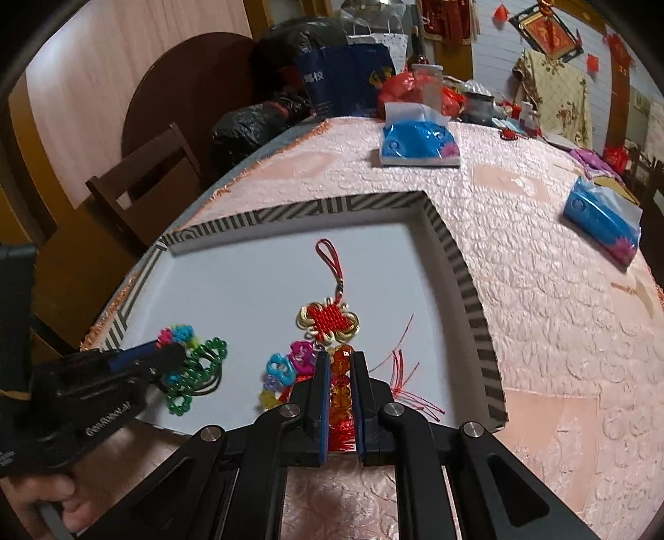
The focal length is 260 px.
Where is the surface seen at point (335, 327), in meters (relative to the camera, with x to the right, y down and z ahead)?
(0.001, 0.024, 0.188)

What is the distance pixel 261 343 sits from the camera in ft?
0.64

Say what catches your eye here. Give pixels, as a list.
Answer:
- beaded strand [341, 374]

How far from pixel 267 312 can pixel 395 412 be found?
16.1 centimetres

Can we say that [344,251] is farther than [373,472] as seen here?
Yes

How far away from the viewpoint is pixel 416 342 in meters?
0.18

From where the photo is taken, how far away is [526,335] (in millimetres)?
160

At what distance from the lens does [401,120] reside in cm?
33.6

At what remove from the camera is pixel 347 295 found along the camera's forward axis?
0.21 meters

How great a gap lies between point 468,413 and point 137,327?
0.32 m

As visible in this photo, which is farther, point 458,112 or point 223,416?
point 458,112

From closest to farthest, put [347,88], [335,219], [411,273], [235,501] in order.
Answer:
[235,501] < [411,273] < [335,219] < [347,88]

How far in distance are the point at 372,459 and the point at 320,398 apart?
2.9 cm

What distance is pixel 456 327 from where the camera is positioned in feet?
0.56

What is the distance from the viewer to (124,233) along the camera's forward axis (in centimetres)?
53.1

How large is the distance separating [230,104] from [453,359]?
1306mm

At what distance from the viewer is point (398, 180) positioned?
0.33 m

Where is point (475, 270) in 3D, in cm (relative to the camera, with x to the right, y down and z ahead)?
(13.0, -2.3, 21.0)
